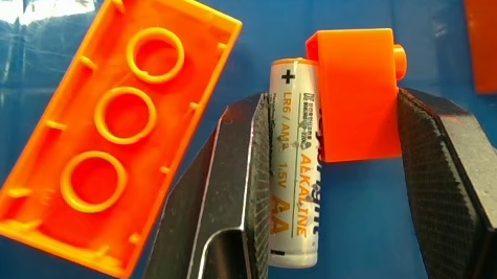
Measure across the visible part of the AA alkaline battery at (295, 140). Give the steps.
True span ≈ 4.7 cm
Edges: (295, 59), (295, 268)
Span in the image = 268 − 59 = 209 px
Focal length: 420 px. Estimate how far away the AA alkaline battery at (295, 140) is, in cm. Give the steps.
Depth = focal length × true span ÷ span in the image = 420 × 4.7 ÷ 209 = 9.4 cm
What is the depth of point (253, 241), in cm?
6.2
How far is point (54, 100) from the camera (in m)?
0.09
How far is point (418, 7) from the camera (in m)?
0.13
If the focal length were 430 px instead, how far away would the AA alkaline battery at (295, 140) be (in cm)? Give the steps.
Depth = focal length × true span ÷ span in the image = 430 × 4.7 ÷ 209 = 9.7 cm
